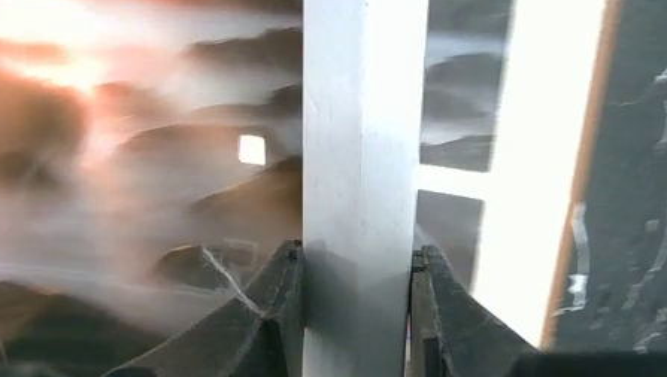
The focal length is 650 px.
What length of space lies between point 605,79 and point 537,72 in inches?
0.87

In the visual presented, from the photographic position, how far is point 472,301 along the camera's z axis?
0.103 metres

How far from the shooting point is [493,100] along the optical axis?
190 mm

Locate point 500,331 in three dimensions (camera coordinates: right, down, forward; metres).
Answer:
(0.024, 0.020, 0.090)

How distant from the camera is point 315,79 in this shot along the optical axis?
0.126m

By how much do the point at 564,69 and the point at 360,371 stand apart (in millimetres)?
111

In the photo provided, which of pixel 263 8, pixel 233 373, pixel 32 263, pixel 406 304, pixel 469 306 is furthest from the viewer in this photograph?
pixel 32 263

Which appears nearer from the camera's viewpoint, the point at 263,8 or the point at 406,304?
the point at 406,304

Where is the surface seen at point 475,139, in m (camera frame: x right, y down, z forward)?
(0.044, -0.015, 0.194)

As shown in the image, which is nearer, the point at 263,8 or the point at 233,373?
the point at 233,373

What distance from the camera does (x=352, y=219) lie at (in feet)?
0.413

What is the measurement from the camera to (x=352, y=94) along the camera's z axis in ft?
0.395

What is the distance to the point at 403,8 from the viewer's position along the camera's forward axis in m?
0.116

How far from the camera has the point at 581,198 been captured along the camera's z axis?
203 mm

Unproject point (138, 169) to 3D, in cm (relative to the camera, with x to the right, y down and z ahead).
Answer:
(-5.7, -0.6, 19.6)

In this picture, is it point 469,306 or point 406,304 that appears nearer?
point 469,306

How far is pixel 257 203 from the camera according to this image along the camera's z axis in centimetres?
20.0

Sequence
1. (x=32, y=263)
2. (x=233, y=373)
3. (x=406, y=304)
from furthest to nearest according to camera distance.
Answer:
1. (x=32, y=263)
2. (x=406, y=304)
3. (x=233, y=373)

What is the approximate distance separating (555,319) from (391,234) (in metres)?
0.119

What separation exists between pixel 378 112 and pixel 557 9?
0.299 ft

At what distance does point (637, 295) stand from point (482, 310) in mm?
144

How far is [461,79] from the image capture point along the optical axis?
0.614 ft

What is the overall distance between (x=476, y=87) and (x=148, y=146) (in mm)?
98
